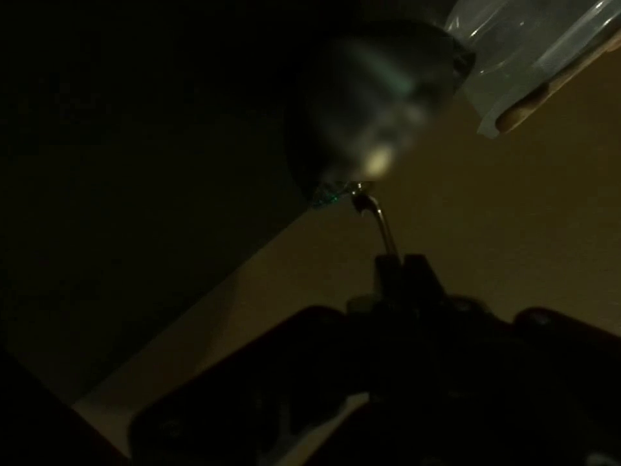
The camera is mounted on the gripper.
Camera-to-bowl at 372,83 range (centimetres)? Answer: It's 22.2 cm away.
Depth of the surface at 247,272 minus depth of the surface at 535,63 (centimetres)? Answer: 27.5 cm, approximately.
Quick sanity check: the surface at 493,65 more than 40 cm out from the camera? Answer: No.
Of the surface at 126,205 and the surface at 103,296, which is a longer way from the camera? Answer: It would be the surface at 103,296.
